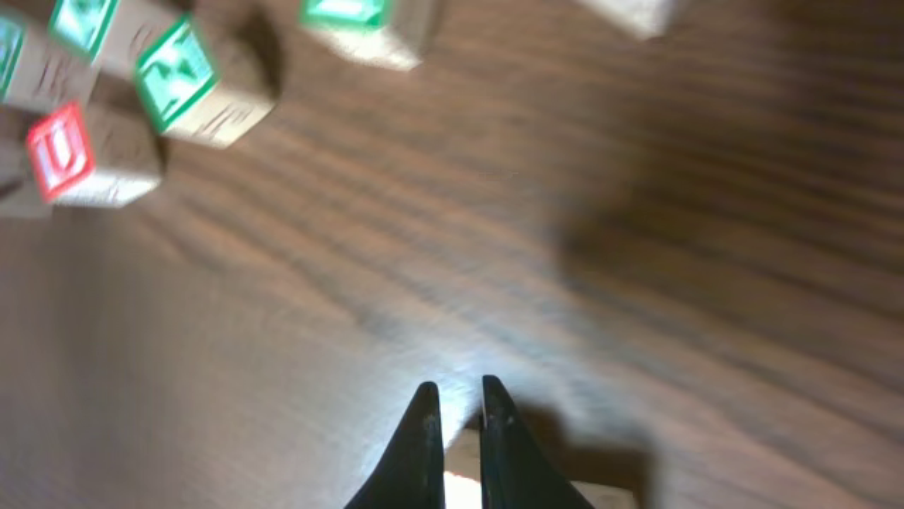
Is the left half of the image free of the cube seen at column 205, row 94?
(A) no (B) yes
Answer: A
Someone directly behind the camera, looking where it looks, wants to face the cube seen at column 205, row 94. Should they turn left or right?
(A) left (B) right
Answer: A
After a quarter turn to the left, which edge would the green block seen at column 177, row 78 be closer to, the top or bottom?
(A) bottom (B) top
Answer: A
